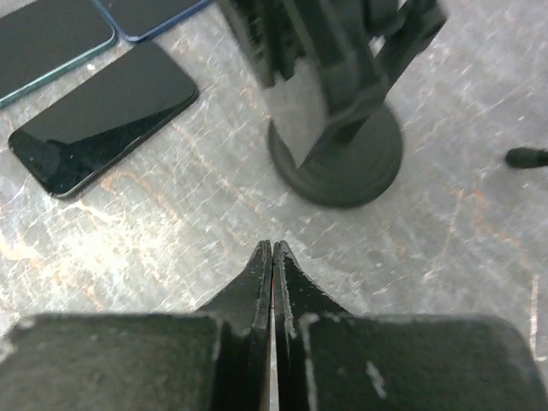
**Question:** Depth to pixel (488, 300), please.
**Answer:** 288 millimeters

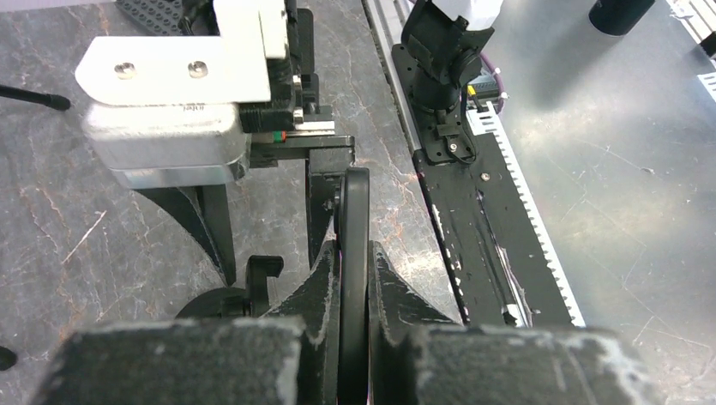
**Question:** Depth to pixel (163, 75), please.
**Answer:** 110 millimeters

